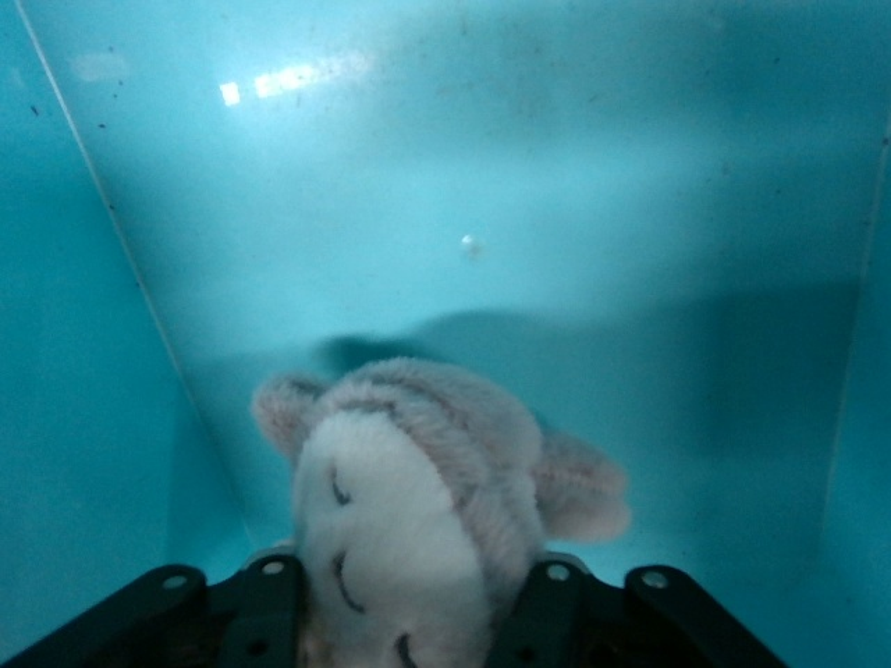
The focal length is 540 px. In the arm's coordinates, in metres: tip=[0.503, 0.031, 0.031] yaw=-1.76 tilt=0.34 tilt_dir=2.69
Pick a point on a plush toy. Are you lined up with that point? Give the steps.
Plush toy: at (432, 490)
Where the gripper would land: (430, 468)
Offset right in the picture ≈ 0.010 m
Offset up in the picture ≈ 0.048 m, ignoring height (the point only appears below the landing spot because of the viewpoint)
Picture right, in the arm's axes = (cos(yaw), sin(yaw)) = (cos(-1.76), sin(-1.76)) = (-0.188, -0.982)
Picture up, in the arm's axes = (-sin(yaw), cos(yaw)) = (0.982, -0.188)
Move = offset right · picture right + offset up · picture up = 0.010 · (-0.188, -0.982) + 0.048 · (0.982, -0.188) = (0.045, -0.019) m
New position = tip + move = (0.503, 0.031) + (0.045, -0.019) = (0.548, 0.012) m
Distance to move = √(0.045² + (-0.019)²) = 0.049 m
Lined up (within 0.02 m)? 0.049 ≥ 0.02, so no
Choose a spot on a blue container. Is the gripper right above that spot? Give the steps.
Blue container: at (614, 208)
Where the gripper would land: (430, 468)
Offset right in the picture ≈ 0.056 m
Offset up in the picture ≈ 0.094 m
Picture right, in the arm's axes = (cos(yaw), sin(yaw)) = (cos(-1.76), sin(-1.76)) = (-0.188, -0.982)
Picture up, in the arm's axes = (-sin(yaw), cos(yaw)) = (0.982, -0.188)
Move = offset right · picture right + offset up · picture up = 0.056 · (-0.188, -0.982) + 0.094 · (0.982, -0.188) = (0.082, -0.073) m
New position = tip + move = (0.503, 0.031) + (0.082, -0.073) = (0.585, -0.042) m
Distance to move = √(0.082² + (-0.073)²) = 0.110 m
Lined up (within 0.02 m)? 0.110 ≥ 0.02, so no
